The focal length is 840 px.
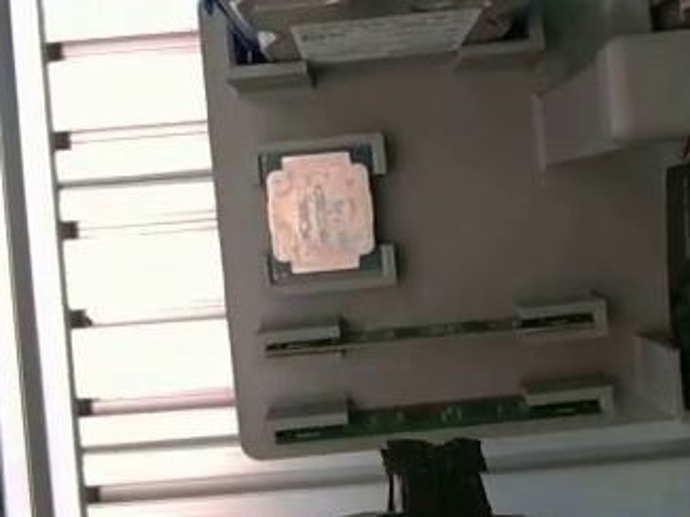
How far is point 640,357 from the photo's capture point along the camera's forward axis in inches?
14.12

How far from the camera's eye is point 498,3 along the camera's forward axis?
257mm

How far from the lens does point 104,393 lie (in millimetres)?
382

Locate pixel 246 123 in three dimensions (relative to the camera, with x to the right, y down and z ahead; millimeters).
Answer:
(-43, -59, 363)

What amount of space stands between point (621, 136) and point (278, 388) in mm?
199

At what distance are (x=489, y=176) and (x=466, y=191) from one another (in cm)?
1.2

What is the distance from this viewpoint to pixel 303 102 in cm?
36.1

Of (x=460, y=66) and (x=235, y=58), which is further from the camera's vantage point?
(x=460, y=66)

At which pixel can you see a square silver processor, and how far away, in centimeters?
(318, 210), 35.0 centimeters

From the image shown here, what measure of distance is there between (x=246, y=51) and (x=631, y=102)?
16.4 cm

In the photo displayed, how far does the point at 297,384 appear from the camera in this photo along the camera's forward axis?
1.209 feet

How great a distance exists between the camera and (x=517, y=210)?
0.360 meters

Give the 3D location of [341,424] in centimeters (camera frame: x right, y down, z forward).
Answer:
(-0.1, 6.9, 35.3)

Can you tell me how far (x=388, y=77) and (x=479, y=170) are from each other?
5.6cm

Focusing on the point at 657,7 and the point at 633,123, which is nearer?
the point at 633,123

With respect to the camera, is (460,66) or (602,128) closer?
(602,128)

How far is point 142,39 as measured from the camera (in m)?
0.370

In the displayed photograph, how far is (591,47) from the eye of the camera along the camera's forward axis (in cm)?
35.5
